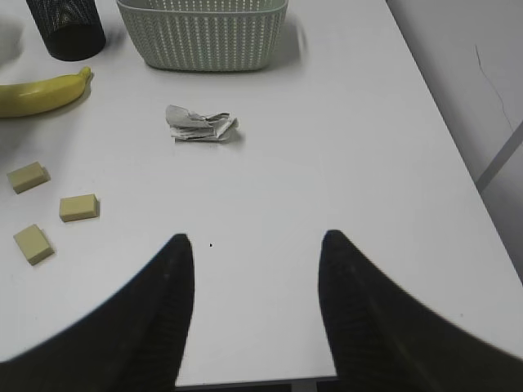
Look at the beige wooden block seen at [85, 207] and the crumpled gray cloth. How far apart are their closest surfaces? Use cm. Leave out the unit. 10.6
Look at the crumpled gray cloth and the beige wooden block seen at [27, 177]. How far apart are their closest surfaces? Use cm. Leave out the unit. 12.9
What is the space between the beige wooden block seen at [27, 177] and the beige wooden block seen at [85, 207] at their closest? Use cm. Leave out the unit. 3.9
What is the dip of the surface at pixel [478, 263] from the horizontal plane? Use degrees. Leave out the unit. 0
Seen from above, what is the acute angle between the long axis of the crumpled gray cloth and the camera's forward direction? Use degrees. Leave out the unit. 90
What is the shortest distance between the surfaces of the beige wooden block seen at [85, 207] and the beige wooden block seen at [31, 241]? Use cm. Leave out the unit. 1.9
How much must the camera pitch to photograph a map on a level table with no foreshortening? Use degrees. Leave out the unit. 35
